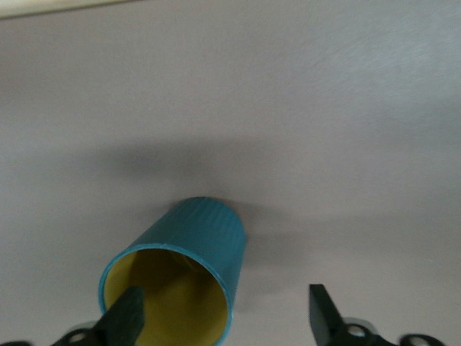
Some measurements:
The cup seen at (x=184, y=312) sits 6.3 centimeters from the gripper's fingertips.
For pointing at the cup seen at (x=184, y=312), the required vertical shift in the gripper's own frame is down.
